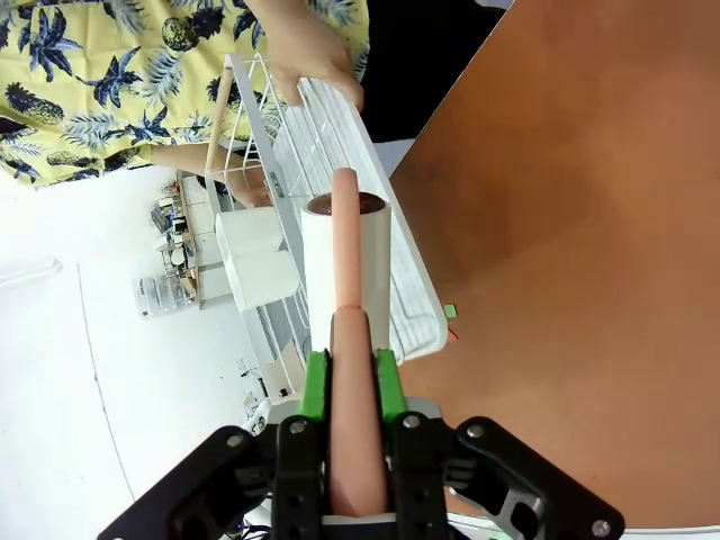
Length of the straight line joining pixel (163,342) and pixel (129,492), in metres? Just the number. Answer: 1.798
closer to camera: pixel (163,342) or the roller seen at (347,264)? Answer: roller seen at (347,264)
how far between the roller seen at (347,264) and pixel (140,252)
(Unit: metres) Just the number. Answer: 5.118
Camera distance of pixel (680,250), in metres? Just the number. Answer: 0.274
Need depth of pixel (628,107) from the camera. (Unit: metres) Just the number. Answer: 0.285
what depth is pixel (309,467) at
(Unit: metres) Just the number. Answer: 0.093
